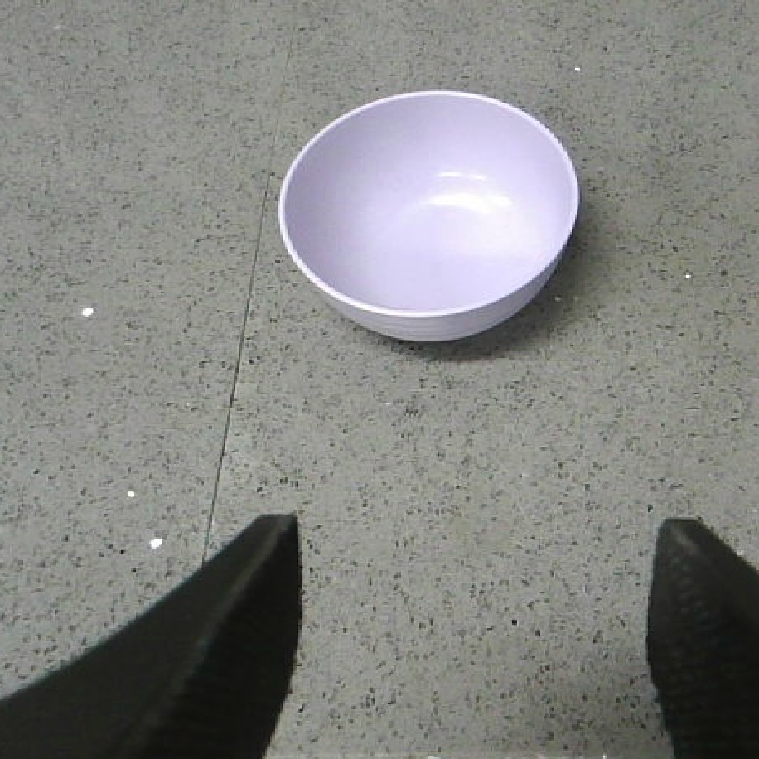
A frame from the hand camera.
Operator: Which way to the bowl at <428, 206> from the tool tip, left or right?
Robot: left
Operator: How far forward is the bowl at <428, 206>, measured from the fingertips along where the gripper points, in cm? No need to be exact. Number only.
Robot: 32
